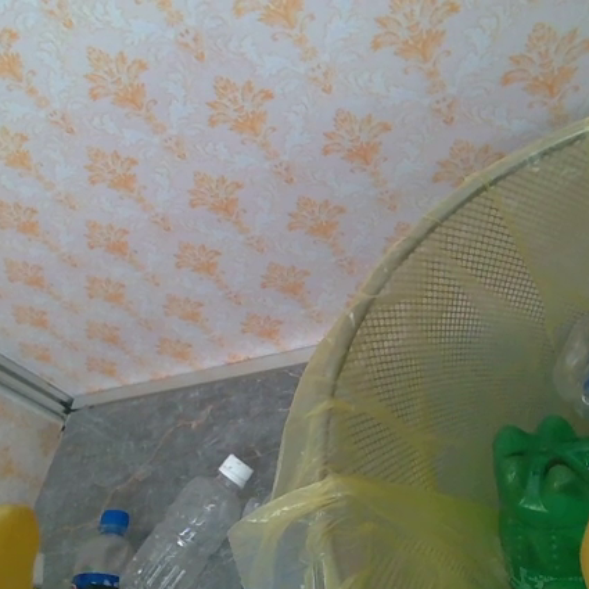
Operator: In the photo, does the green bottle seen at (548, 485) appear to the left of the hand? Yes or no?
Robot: No
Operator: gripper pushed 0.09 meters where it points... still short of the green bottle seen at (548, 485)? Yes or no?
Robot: Yes
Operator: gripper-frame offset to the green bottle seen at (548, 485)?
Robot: Right 0.128 meters / down 0.131 meters / forward 0.156 meters
